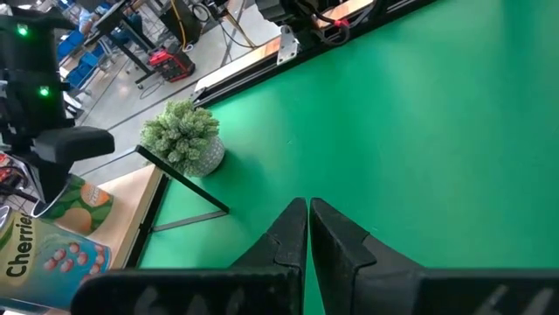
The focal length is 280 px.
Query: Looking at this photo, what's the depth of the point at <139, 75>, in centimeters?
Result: 495 centimeters
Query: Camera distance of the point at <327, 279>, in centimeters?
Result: 8 centimeters
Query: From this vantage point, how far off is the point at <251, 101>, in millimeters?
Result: 650 millimeters
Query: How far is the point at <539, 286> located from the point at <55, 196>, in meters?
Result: 0.43 meters
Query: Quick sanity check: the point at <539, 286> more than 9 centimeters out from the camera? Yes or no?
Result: No
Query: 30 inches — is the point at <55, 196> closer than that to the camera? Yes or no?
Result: Yes
